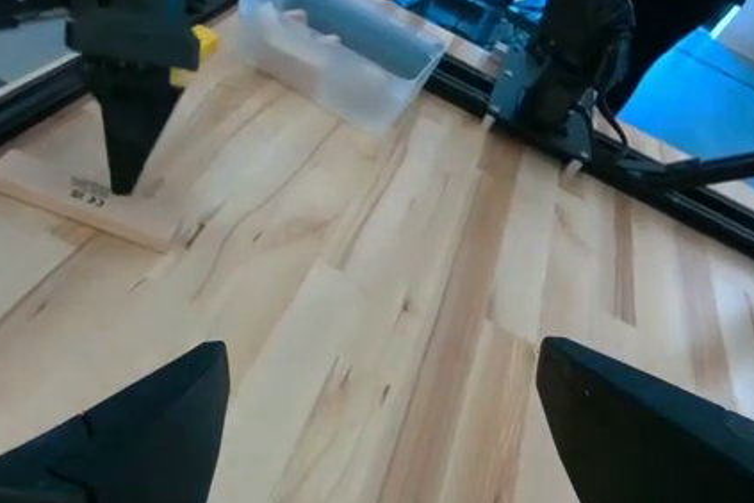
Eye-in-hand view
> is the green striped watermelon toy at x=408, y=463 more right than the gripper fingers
I'd need a view that shows the green striped watermelon toy, and this one doesn't.
